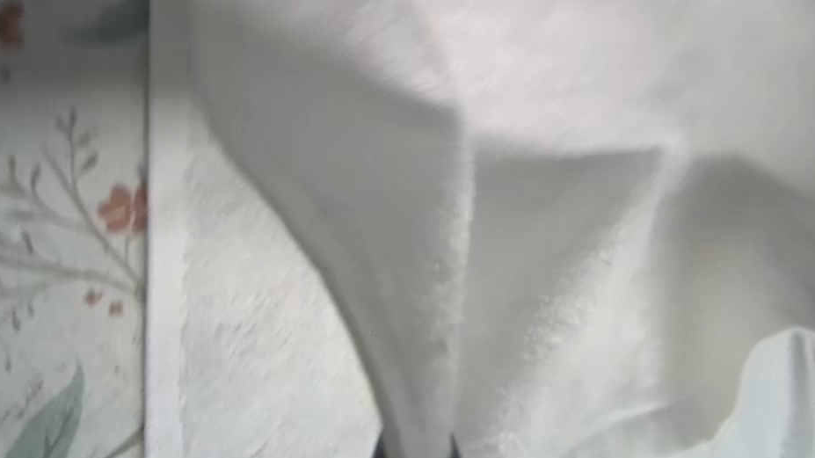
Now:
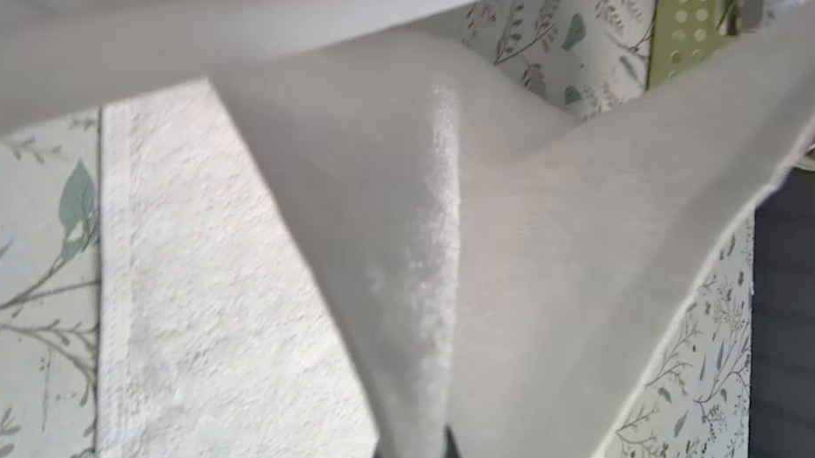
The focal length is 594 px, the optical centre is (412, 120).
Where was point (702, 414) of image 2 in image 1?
out of view
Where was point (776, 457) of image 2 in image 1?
out of view
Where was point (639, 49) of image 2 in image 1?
out of view
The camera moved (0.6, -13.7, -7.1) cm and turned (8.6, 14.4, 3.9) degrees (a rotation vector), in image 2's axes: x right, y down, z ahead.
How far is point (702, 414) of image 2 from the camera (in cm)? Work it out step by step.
Match in image 1: out of view, so can't triangulate
Estimated depth ~ 57.0 cm
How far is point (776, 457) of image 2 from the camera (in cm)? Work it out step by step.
Match in image 1: out of view, so can't triangulate
Estimated depth ~ 72.7 cm
